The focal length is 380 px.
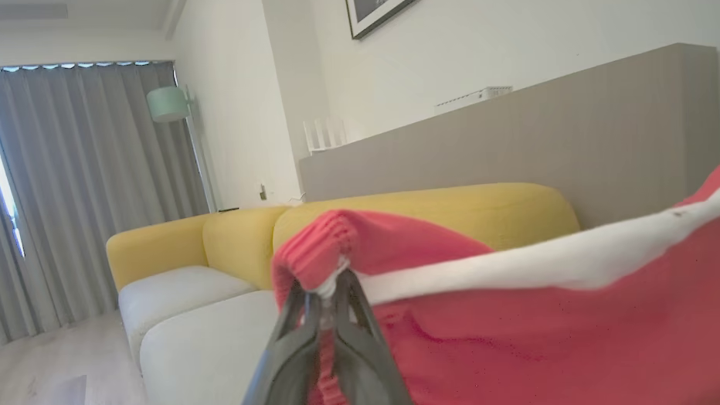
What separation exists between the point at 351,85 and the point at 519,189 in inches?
49.61

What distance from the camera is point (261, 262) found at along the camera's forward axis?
5.458ft

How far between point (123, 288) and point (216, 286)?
879 mm

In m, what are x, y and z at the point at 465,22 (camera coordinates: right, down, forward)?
(0.351, -0.604, 1.383)

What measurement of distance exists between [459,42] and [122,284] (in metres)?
2.355

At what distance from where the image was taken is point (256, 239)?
1691 millimetres

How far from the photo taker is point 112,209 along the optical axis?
2.950 m

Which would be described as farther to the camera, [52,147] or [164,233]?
[52,147]

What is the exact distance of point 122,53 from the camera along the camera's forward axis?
10.009ft

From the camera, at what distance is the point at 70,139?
282.0 cm

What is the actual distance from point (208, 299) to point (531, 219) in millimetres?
1274

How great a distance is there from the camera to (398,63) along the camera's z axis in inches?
64.88

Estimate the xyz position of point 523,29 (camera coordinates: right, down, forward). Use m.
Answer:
(0.487, -0.515, 1.239)

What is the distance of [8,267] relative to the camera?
2486mm

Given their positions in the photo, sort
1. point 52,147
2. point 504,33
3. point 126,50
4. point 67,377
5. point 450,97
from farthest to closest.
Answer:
point 126,50 → point 52,147 → point 67,377 → point 450,97 → point 504,33

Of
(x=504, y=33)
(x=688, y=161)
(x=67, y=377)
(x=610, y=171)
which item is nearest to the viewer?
(x=688, y=161)

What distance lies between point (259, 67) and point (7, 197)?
225.6 centimetres

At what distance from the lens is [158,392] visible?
33.14 inches

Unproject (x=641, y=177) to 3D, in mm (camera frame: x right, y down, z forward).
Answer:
(564, -48, 809)

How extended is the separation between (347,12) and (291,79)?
392 millimetres

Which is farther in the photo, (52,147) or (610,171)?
(52,147)

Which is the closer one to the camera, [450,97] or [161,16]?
[450,97]

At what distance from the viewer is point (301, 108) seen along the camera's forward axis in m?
1.950
